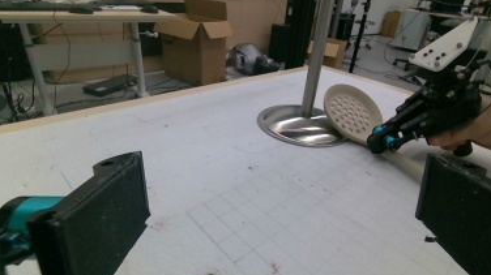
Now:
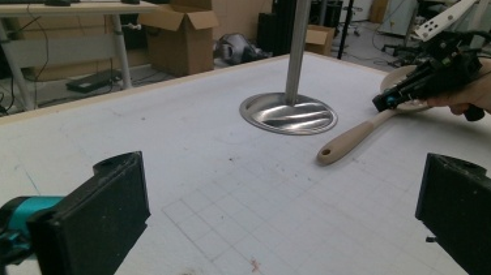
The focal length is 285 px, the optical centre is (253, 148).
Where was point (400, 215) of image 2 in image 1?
[412, 228]
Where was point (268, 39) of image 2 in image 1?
[280, 50]
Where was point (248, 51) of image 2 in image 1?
[260, 61]
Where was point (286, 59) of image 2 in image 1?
[301, 72]
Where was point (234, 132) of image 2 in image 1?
[252, 141]
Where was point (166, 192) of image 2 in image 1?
[190, 196]
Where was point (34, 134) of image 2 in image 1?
[66, 137]
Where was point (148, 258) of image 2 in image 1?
[176, 257]
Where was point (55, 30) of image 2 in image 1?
[76, 36]
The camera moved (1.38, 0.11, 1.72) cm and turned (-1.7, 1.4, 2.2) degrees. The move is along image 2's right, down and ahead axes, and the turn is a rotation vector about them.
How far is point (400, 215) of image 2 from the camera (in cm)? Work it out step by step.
Match in image 1: (412, 228)
Lens distortion: small
With the camera's turn undone = (412, 228) rotated by (1.7, -1.4, -2.2) degrees = (405, 212)
Shift in x = 405 - 400 = 5 px, too small to triangulate
Estimated depth: about 26.4 cm
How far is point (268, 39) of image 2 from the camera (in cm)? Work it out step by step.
Match in image 1: (280, 50)
Lens distortion: small
With the camera's turn undone = (280, 50) rotated by (1.7, -1.4, -2.2) degrees = (269, 40)
Shift in x = 269 - 268 = 1 px, too small to triangulate
Estimated depth: about 302.7 cm
